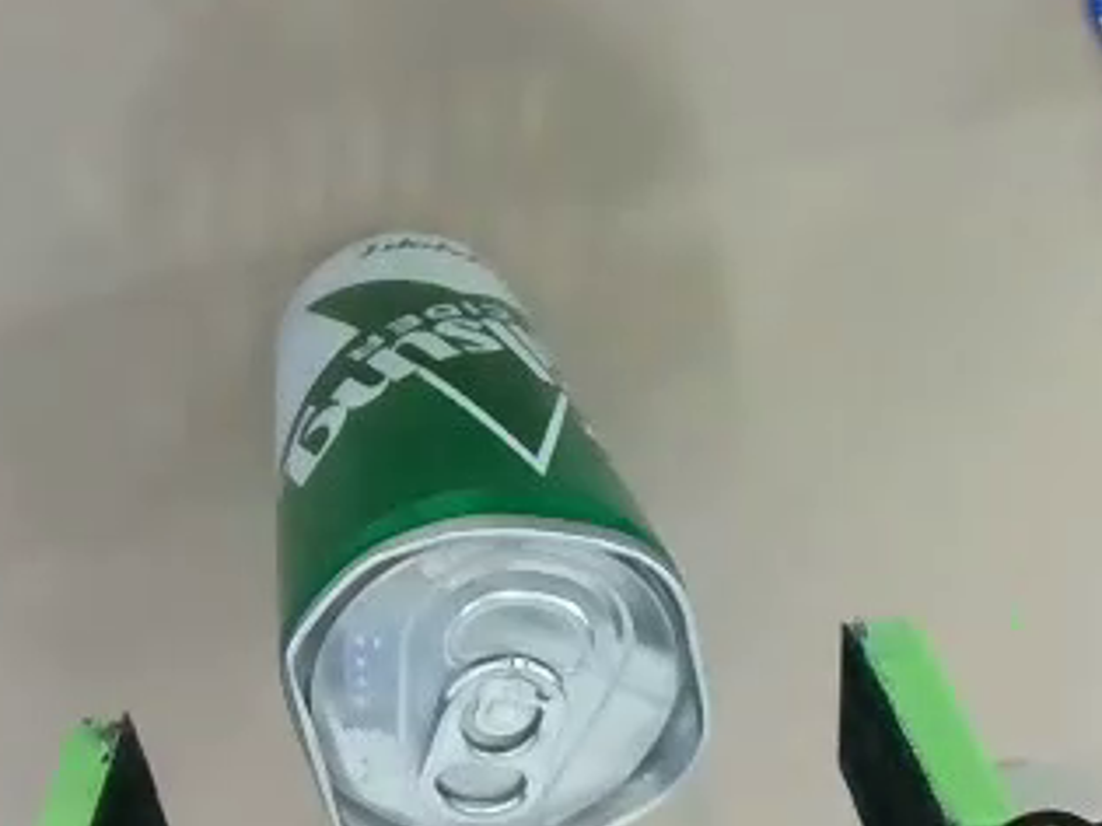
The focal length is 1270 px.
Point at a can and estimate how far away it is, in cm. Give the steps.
Pixel: (488, 614)
Edges: (279, 577), (642, 521)
Size in the image = √((642 − 279)² + (577 − 521)²) = 367 px
True size ≈ 4.5 cm
Depth = focal length × true size / size in the image = 1270 × 4.5 / 367 = 15.6 cm
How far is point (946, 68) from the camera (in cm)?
26.5
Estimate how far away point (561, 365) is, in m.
0.28
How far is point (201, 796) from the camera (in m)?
0.31
